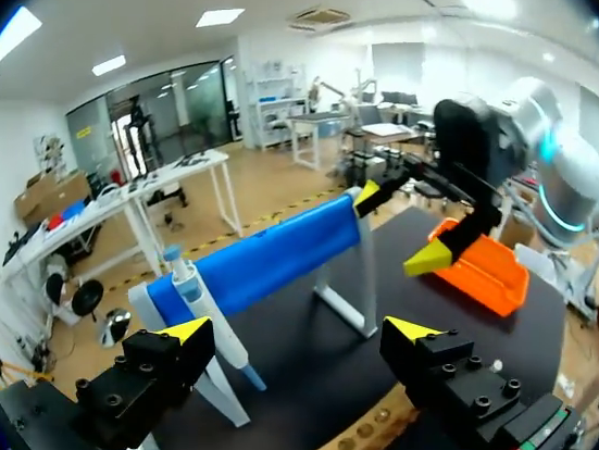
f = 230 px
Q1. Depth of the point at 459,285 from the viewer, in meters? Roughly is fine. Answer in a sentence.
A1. The distance between the lens and the point at 459,285 is 0.4 m.

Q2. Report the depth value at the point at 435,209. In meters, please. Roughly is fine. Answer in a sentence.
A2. Measured from the camera, the point at 435,209 is 2.1 m away.

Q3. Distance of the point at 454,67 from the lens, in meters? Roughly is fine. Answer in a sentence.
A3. The camera is separated from the point at 454,67 by 3.2 m.

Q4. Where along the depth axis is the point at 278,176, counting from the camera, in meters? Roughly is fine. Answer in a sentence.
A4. From the look of it, the point at 278,176 is 3.2 m from the camera.

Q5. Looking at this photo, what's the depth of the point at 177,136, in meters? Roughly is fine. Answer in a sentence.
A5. The camera is separated from the point at 177,136 by 4.6 m.

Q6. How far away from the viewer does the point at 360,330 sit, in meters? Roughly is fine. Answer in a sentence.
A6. Seen from the camera, the point at 360,330 lies at a depth of 0.4 m.

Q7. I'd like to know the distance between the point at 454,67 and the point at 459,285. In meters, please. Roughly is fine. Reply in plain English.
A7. Straight-line distance, the point at 454,67 to the point at 459,285: 5.3 m.

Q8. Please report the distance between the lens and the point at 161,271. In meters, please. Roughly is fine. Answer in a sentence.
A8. From the look of it, the point at 161,271 is 1.7 m from the camera.

